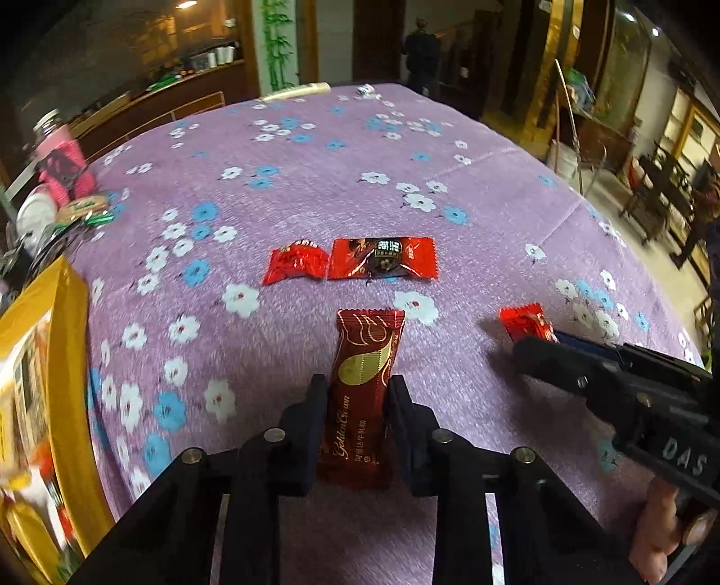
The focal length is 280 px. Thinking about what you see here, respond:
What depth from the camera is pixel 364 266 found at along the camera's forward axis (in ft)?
0.53

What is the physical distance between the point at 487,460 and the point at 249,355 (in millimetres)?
119

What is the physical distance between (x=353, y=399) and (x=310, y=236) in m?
0.12

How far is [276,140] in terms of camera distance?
0.28 meters

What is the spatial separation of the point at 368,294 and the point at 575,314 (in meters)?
0.15

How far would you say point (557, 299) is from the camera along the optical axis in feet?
0.52

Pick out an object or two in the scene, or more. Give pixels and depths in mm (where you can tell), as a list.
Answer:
- purple floral tablecloth [315,180]: 227 mm
- red-and-black candy [383,259]: 158 mm
- pink-sleeved bottle [63,162]
- small red candy [295,266]: 156 mm
- yellow bag [54,383]

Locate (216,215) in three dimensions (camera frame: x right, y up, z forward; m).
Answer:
(-0.115, 0.079, 0.200)

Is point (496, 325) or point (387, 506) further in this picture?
point (496, 325)

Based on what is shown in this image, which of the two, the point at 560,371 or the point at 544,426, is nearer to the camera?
the point at 560,371

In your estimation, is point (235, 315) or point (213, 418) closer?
point (213, 418)

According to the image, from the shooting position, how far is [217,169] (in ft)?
0.81

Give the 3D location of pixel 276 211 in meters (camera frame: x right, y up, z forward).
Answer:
(-0.062, 0.077, 0.201)

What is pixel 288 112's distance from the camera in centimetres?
34.1

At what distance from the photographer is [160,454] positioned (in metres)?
0.10

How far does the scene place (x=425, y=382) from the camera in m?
0.13

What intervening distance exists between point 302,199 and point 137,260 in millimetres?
148

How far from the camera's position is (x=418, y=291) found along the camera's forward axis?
16.0cm
